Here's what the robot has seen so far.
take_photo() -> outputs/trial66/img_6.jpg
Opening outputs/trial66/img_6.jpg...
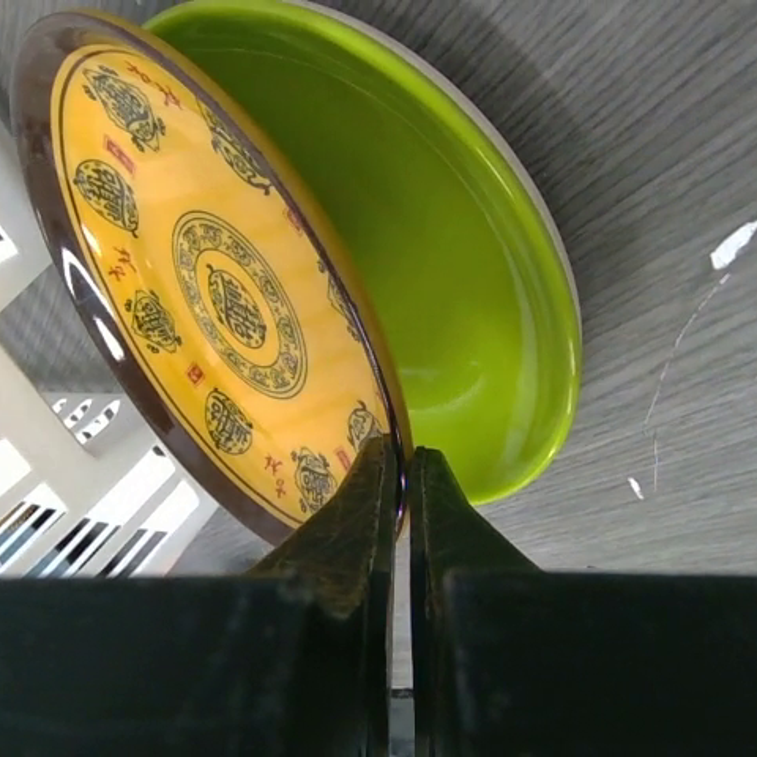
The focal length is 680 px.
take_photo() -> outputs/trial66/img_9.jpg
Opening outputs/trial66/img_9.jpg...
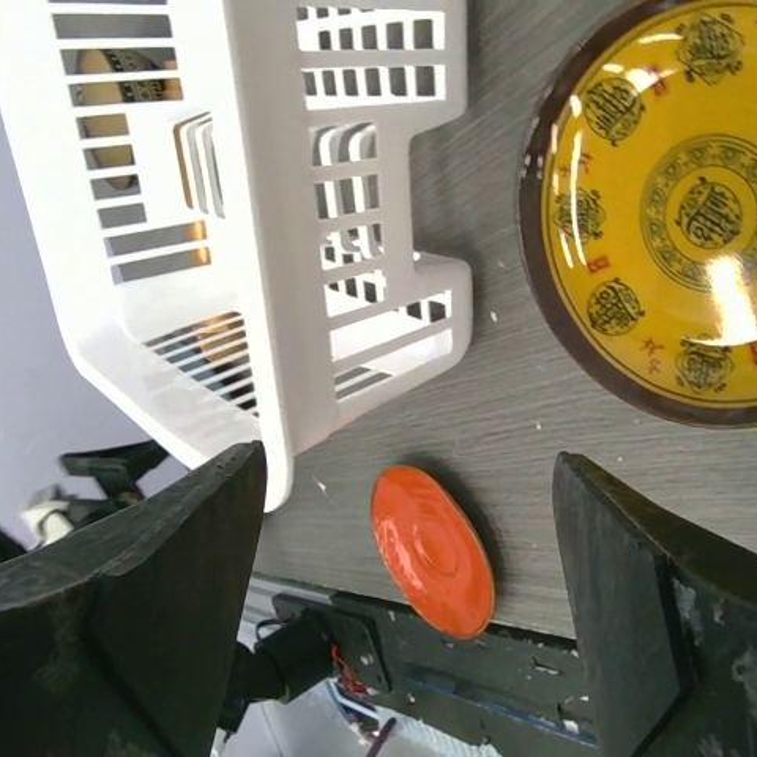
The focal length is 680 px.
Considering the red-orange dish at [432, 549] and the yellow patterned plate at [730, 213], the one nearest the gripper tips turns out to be the yellow patterned plate.
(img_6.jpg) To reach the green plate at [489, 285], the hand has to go right.
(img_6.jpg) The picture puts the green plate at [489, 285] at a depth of 162 mm.
